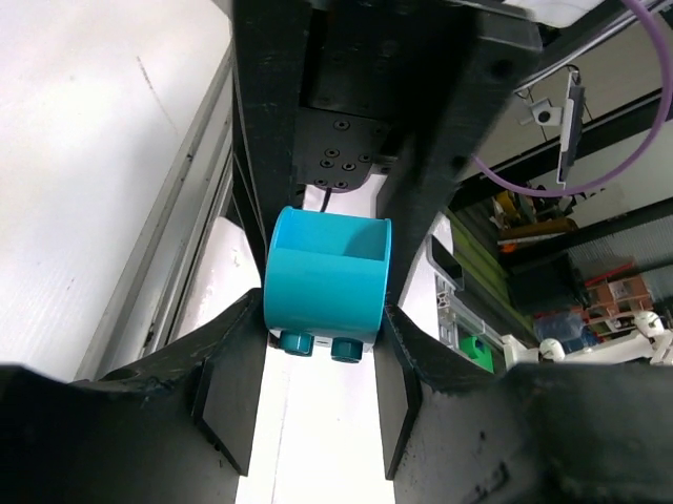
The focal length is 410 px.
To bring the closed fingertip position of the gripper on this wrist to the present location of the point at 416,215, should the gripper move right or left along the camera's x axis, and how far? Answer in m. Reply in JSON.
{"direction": "right", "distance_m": 0.035}

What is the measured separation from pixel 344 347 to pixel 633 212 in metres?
4.476

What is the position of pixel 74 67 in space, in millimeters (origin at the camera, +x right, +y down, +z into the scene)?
(-260, -187, 405)

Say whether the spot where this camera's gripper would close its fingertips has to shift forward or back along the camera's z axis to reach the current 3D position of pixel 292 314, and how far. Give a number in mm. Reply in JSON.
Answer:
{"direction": "back", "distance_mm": 29}

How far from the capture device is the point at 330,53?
0.129 metres

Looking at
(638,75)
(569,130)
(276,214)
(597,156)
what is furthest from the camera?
(597,156)

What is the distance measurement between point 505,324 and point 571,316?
0.964 m

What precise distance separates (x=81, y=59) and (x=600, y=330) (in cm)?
483.9

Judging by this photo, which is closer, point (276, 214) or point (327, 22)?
point (327, 22)

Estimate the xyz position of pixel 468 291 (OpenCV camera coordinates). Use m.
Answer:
(1.105, 0.298, 3.453)

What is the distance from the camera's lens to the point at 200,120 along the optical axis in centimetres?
52.6

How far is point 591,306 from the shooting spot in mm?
4142

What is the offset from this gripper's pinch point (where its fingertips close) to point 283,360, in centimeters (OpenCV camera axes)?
(-5.6, 10.6, 33.3)

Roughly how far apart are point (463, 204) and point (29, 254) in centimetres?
378.1

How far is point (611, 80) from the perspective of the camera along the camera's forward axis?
2.930 metres

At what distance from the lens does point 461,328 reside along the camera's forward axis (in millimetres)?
896

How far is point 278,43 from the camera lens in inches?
4.40

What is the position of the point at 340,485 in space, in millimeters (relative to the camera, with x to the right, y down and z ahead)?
(4, 271, 484)

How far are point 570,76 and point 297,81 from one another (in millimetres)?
663

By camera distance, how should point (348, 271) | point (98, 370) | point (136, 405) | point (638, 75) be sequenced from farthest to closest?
point (638, 75)
point (98, 370)
point (348, 271)
point (136, 405)

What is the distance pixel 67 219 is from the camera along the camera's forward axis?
35.1 cm

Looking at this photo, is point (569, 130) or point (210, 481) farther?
point (569, 130)

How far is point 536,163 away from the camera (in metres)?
3.373

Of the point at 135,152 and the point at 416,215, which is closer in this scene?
the point at 416,215

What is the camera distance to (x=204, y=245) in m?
0.453

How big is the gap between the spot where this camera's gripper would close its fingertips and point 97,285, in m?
0.284

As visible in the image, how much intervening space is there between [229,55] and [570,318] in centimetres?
464.4
